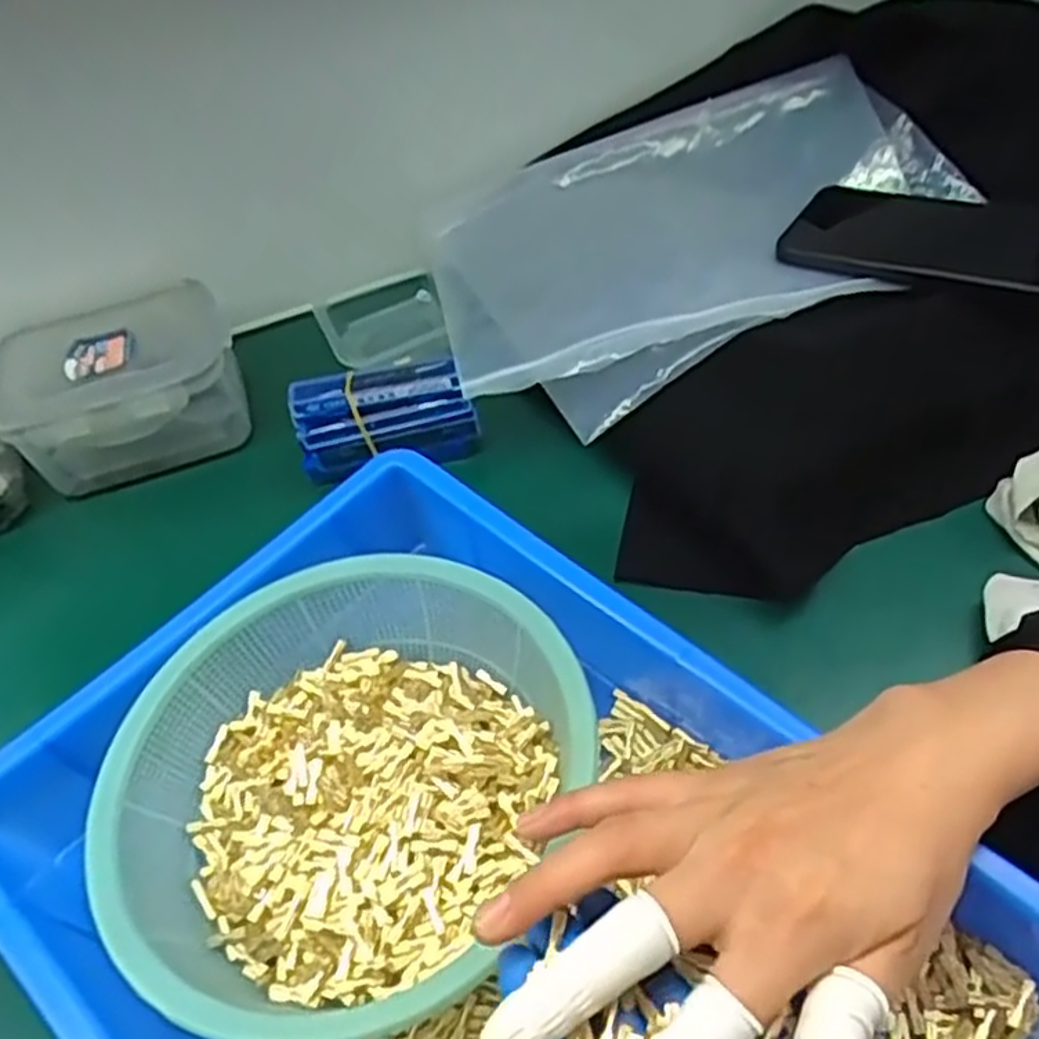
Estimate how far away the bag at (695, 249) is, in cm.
54.3
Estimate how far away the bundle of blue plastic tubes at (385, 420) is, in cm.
50.1
